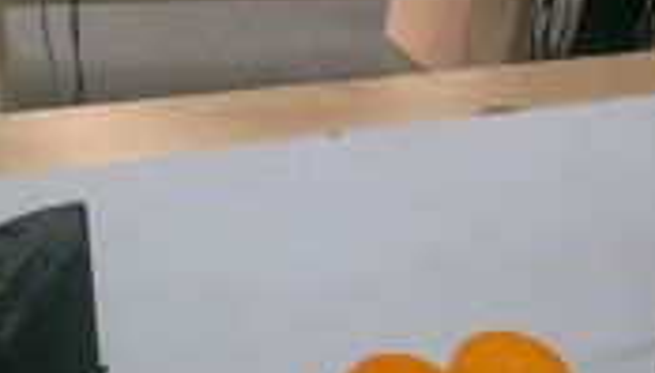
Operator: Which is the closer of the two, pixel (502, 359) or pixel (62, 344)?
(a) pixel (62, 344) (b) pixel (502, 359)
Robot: a
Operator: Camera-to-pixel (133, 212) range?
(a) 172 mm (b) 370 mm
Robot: b
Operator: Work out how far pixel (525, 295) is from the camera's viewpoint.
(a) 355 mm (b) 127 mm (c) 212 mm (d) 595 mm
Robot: a
